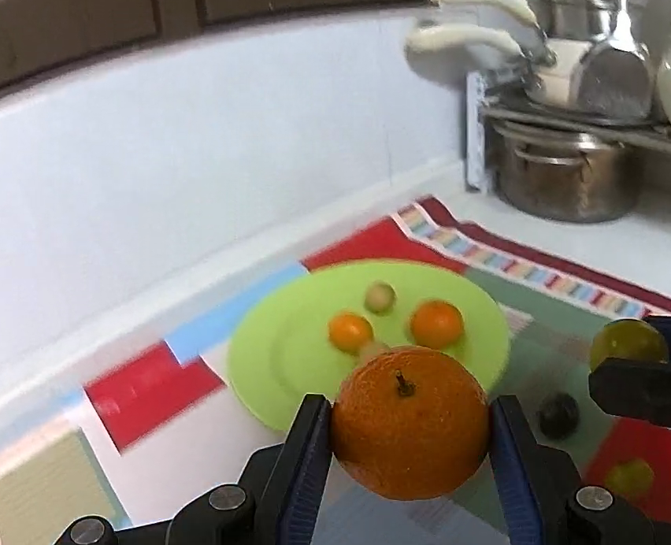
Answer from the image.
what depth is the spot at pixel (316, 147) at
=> That's 18.8in.
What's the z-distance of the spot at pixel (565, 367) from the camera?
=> About 13.0in from the camera.
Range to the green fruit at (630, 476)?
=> It's about 8.5in away.
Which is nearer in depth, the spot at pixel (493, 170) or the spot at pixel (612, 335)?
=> The spot at pixel (612, 335), I think.
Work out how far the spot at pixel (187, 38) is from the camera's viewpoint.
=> I'd say 16.0in.
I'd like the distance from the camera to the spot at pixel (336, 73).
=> Somewhere near 18.1in.
